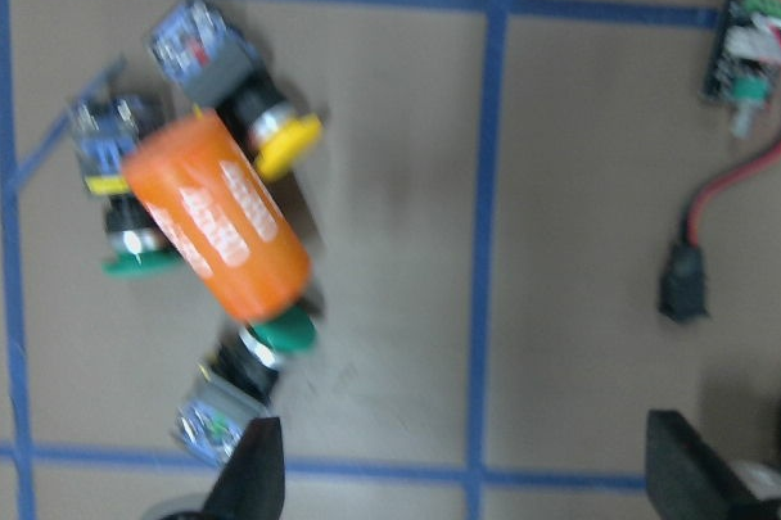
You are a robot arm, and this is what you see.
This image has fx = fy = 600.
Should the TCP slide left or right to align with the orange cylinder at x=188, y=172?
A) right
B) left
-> B
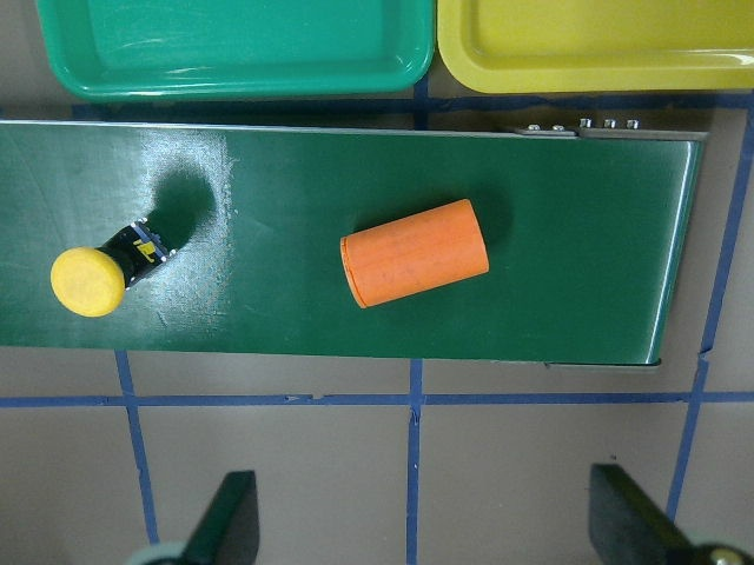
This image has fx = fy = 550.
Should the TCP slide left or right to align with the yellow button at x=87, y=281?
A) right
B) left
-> B
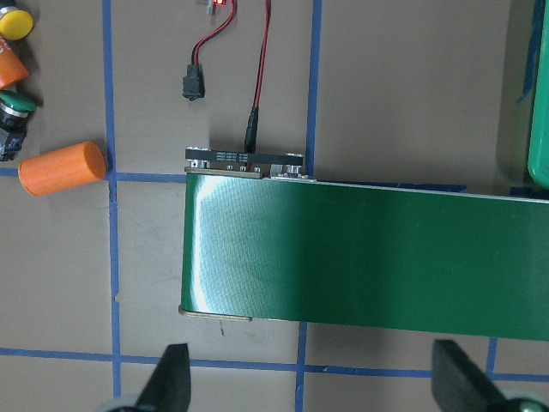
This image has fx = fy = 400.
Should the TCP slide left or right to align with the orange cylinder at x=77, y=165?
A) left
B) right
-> A
